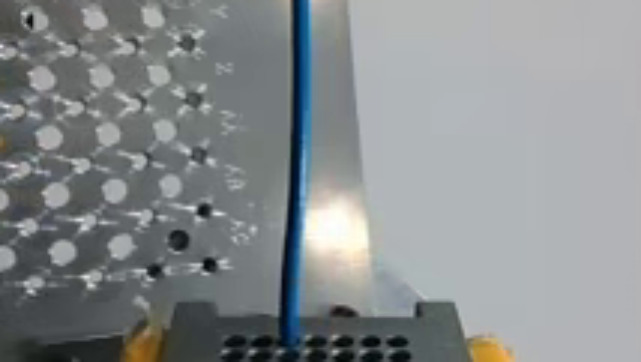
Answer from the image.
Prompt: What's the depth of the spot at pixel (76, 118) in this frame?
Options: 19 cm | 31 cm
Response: 31 cm

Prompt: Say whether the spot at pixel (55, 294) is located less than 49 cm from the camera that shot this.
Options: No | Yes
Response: Yes

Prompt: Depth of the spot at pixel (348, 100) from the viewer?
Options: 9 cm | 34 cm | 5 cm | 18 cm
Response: 34 cm

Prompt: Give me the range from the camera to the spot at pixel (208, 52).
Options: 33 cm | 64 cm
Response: 33 cm

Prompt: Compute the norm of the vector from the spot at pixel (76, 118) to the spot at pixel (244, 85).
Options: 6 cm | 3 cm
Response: 6 cm

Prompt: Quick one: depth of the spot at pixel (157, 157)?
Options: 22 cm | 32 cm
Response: 32 cm

